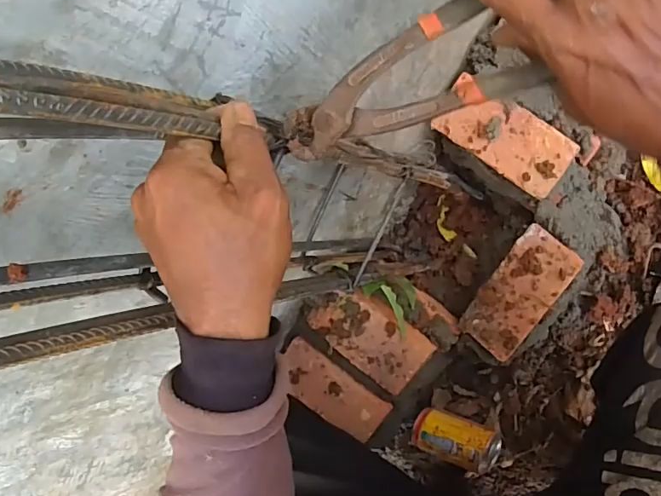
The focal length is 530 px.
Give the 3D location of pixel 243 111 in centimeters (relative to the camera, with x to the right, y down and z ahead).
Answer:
(-4.6, -7.2, 26.8)

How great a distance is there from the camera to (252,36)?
0.322m

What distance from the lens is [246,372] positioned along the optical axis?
0.237m

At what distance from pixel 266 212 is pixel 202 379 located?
83 millimetres

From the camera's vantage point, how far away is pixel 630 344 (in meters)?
0.316

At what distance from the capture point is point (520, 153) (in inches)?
21.84

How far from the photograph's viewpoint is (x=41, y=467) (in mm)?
417

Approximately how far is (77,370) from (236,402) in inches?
9.11

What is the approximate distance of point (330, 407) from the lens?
674 millimetres

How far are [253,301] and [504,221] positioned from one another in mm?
527

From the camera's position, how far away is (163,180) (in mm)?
231

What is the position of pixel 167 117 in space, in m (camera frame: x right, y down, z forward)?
(-0.075, -0.061, 0.228)

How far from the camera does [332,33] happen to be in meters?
0.382

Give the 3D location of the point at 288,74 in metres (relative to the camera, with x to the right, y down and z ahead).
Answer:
(-0.033, -0.129, 0.376)

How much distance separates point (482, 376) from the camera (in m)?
0.717
